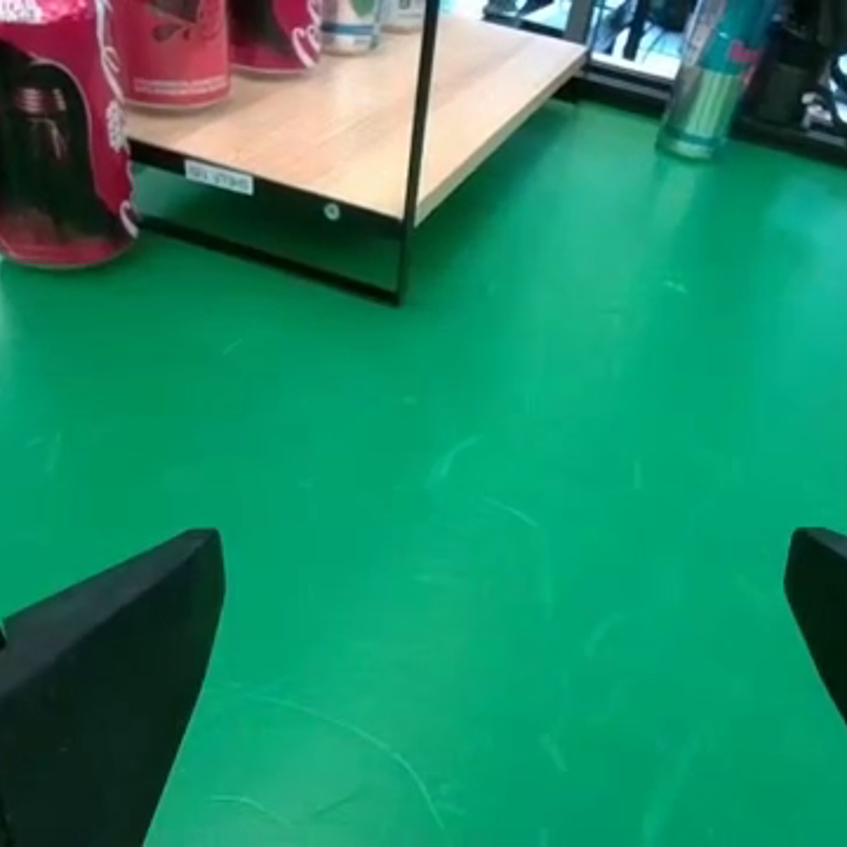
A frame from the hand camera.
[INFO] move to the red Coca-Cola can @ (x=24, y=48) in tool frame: 16.2cm to the left, 9.3cm up, 21.0cm forward
